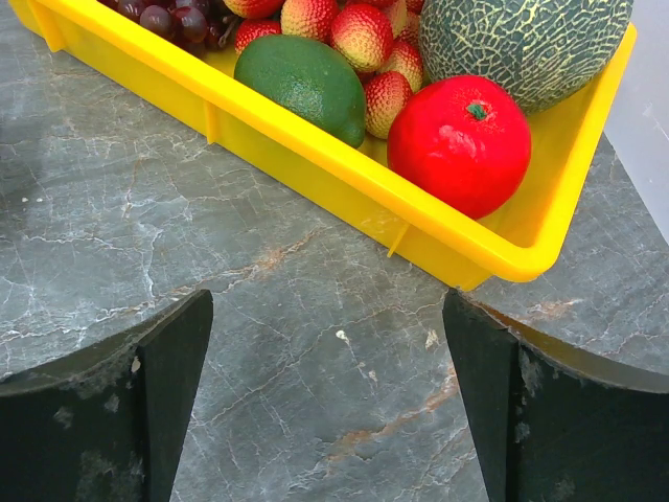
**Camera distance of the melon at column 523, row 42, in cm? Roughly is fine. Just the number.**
21

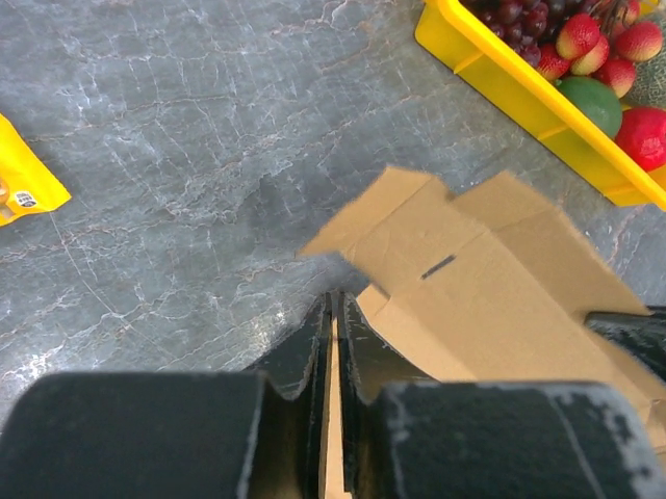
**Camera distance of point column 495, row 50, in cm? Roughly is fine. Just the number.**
34

